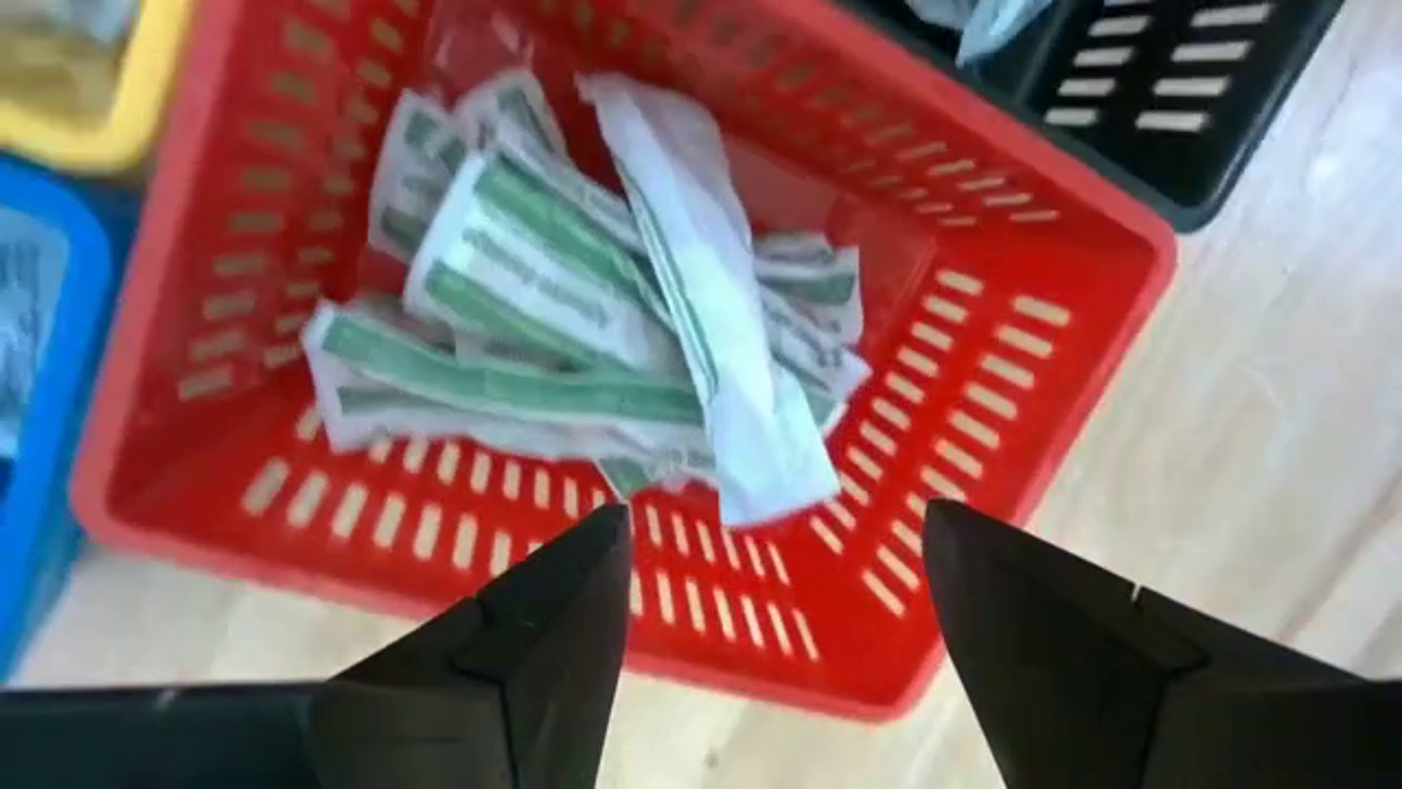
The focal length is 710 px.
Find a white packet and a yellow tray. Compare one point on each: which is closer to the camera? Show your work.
White packet: at (776, 474), depth ≈ 12.7 cm
Yellow tray: at (79, 145), depth ≈ 8.5 cm
Comparison: 8.5 < 12.7
Answer: yellow tray
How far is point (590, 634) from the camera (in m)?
0.082
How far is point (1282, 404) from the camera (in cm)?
21.9
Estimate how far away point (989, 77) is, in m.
0.161
